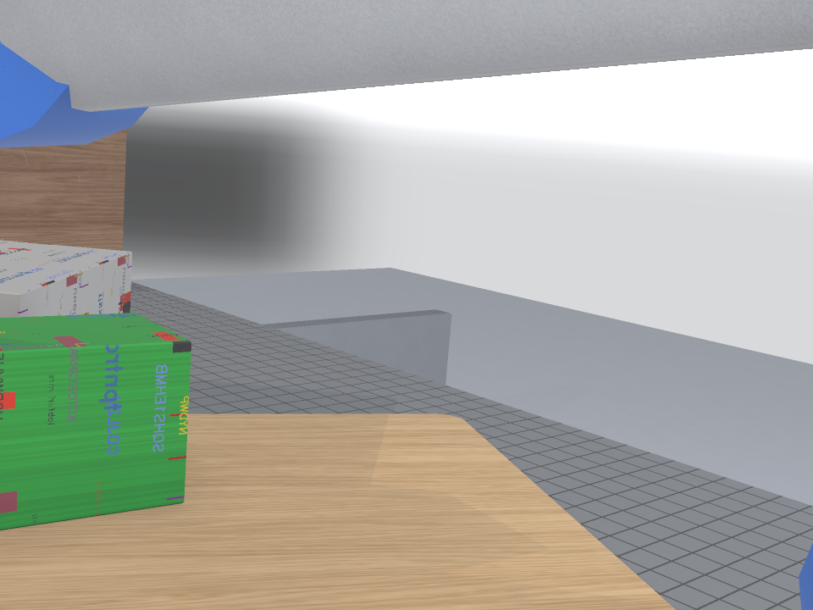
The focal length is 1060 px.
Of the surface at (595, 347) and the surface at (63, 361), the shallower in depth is the surface at (63, 361).
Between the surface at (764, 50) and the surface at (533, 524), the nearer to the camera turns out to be the surface at (764, 50).
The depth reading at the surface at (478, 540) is 48.1 centimeters.
